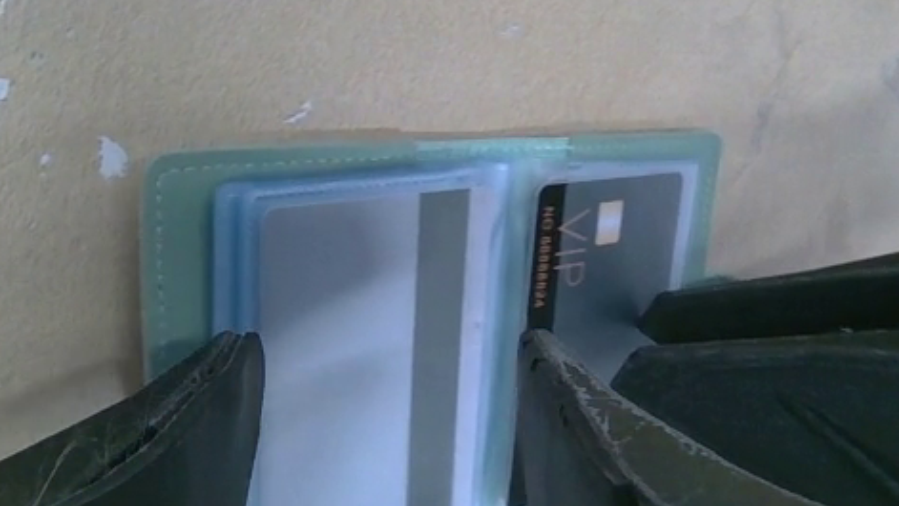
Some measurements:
Along where the gripper points, the separation between its tips and the card holder near (365,251) is 2.5 cm.
